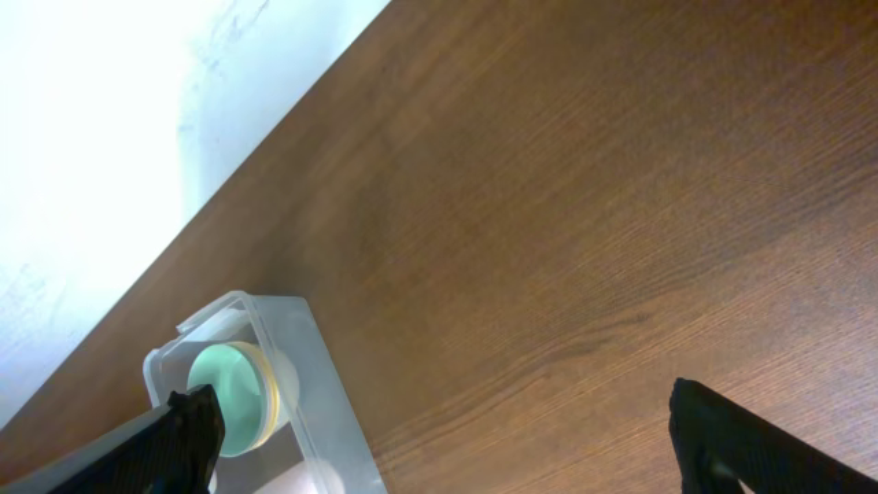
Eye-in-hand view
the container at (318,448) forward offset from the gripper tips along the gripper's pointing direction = 23.5 centimetres
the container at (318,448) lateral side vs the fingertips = left
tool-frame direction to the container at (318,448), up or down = down
